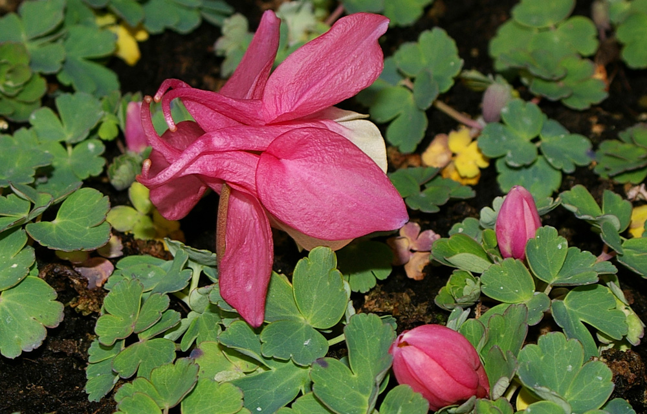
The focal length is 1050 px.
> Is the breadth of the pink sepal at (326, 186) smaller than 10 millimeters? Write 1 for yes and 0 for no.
0
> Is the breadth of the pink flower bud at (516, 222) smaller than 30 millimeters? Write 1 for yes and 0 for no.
1
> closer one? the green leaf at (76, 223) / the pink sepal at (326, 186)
the pink sepal
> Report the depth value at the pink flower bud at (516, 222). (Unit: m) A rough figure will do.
0.29 meters
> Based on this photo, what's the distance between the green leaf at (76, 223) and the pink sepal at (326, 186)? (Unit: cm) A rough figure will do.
8 centimeters
